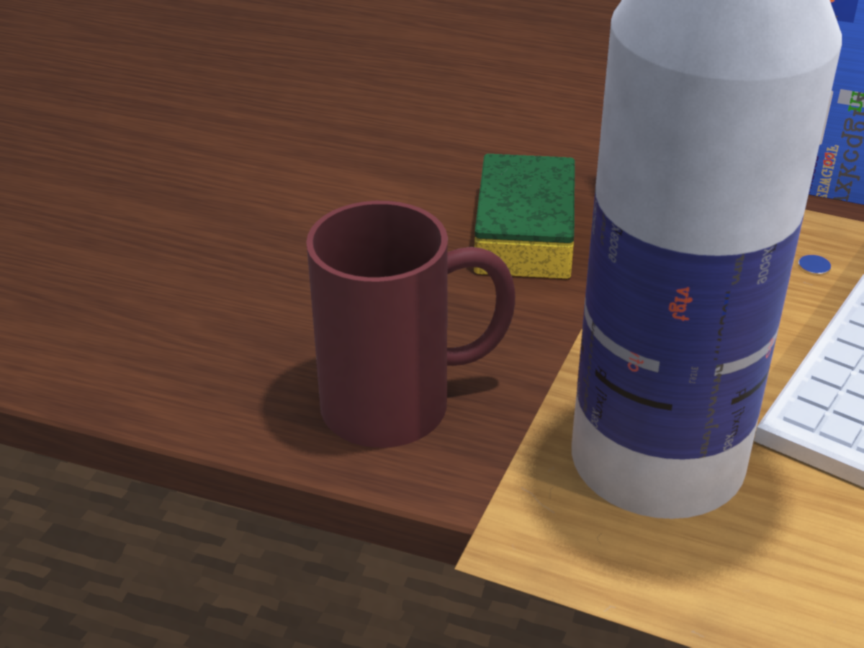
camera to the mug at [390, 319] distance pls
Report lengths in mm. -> 572 millimetres
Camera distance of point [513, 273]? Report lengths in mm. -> 735 millimetres
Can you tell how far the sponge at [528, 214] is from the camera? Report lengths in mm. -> 732 millimetres
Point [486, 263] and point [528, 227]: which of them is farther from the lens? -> point [528, 227]
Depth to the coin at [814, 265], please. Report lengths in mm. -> 742 millimetres
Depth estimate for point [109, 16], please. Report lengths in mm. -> 1027 millimetres
